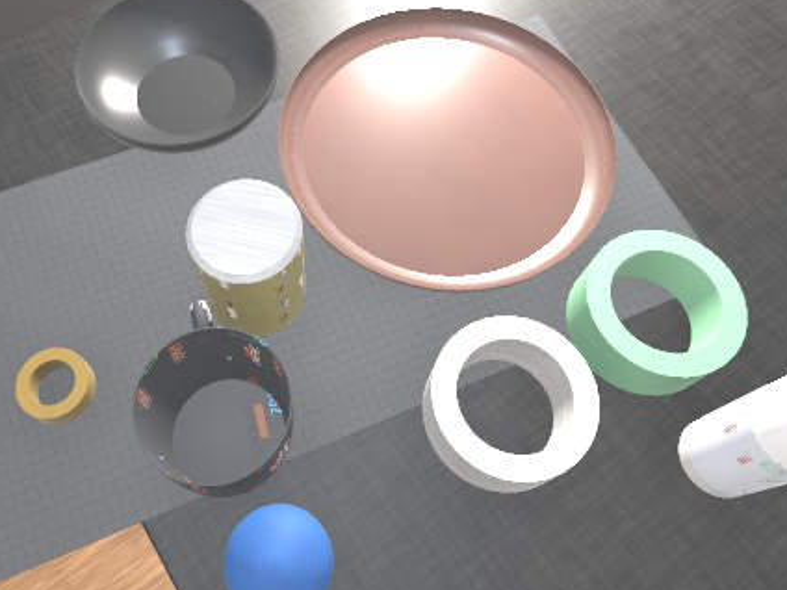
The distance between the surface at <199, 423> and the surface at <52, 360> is 4 inches.
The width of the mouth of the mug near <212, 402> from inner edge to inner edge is 4 inches.
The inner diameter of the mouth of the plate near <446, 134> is 11 inches.
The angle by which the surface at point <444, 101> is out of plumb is 90 deg.
